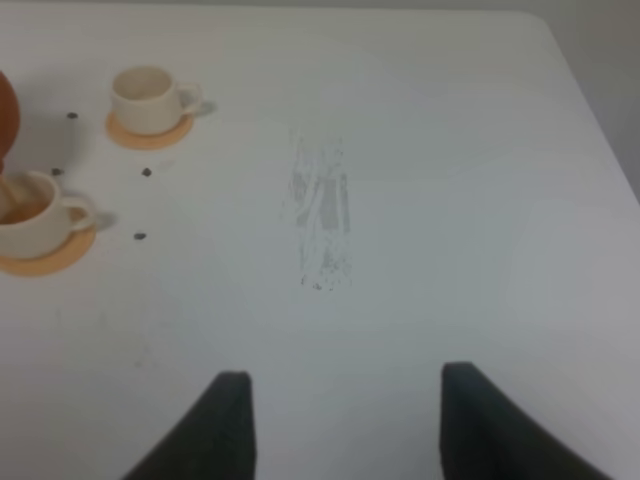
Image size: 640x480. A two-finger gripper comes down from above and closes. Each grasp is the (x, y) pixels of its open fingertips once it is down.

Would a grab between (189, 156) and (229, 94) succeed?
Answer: No

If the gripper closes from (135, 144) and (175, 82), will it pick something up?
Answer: Yes

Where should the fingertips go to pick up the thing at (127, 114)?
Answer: [[108, 122], [206, 93]]

